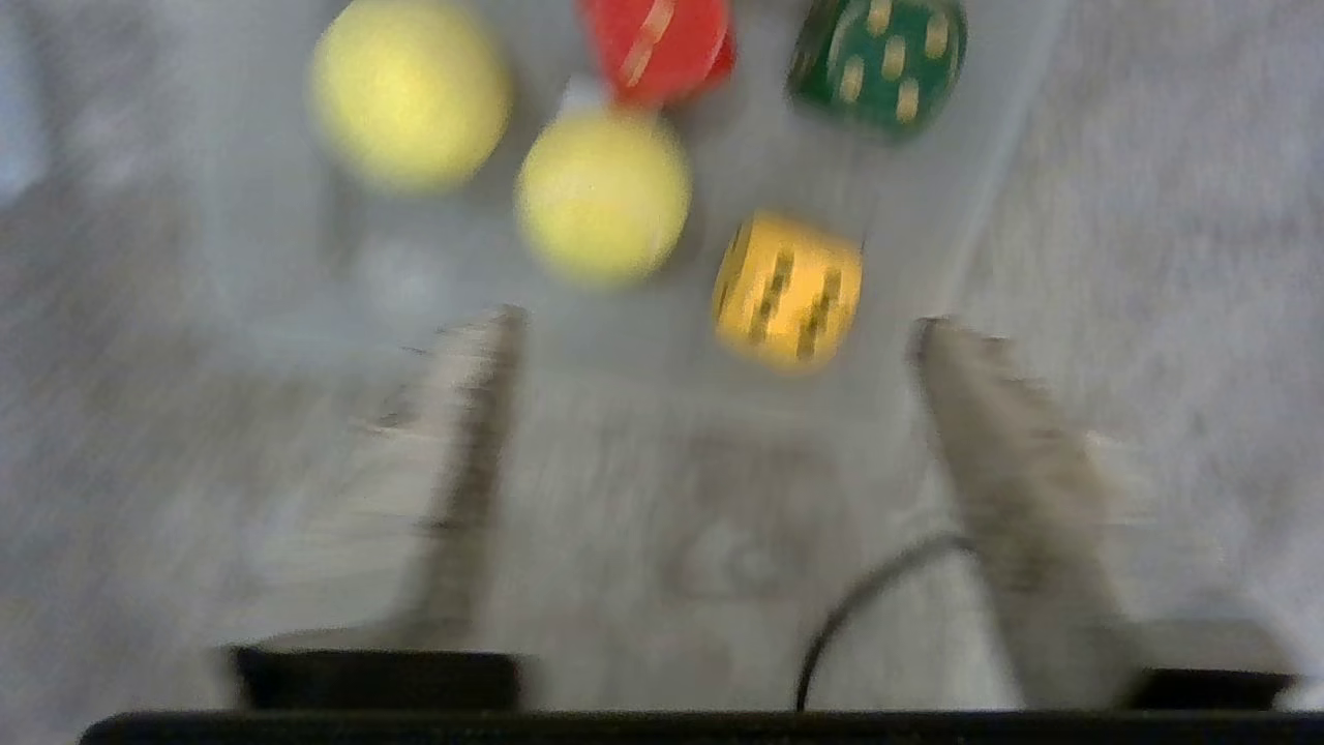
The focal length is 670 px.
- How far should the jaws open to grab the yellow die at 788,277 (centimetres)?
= 5.8
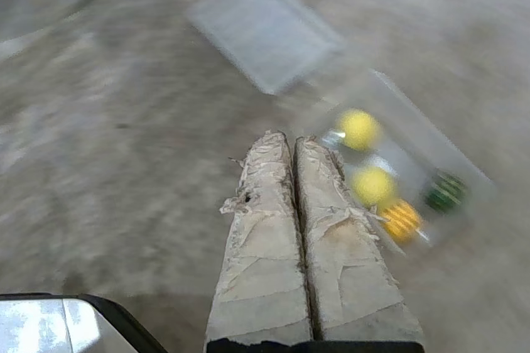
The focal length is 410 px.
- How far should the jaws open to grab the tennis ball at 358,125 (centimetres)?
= 7.0
